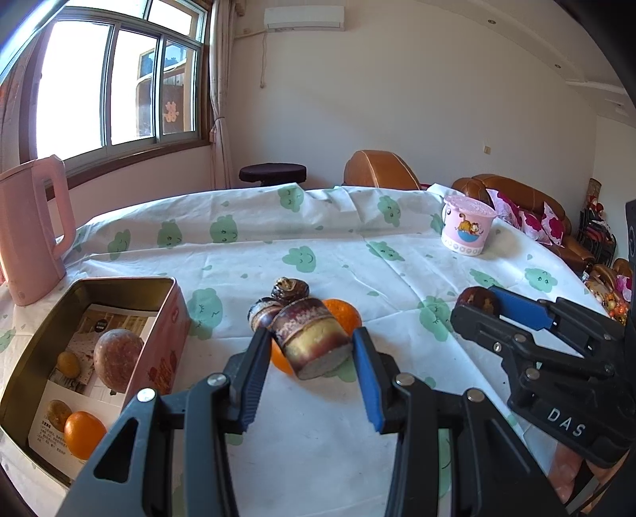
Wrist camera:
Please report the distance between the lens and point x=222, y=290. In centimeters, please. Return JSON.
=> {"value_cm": 25.3}
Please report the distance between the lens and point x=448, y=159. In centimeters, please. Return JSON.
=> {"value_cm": 212.8}
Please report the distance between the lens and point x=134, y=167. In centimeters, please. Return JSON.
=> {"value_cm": 109.7}
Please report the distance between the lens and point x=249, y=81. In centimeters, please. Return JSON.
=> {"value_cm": 185.0}
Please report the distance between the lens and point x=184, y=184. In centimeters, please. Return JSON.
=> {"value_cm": 169.7}
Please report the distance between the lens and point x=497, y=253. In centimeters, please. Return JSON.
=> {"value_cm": 35.5}
